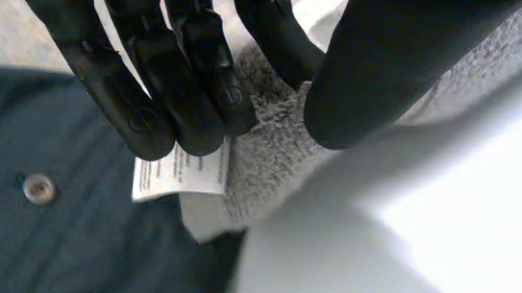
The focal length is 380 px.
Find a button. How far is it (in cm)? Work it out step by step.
Position in the image: (39, 188)
Edge pixels: (23, 189), (55, 189)
Apparent size = 55 - 23 = 32 px
Actual size ≈ 1.6 cm
Depth = focal length * actual size / apparent size = 380 * 1.6 / 32 = 19.0 cm
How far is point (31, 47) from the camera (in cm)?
48.9
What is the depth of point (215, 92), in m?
0.123
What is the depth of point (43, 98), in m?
0.224
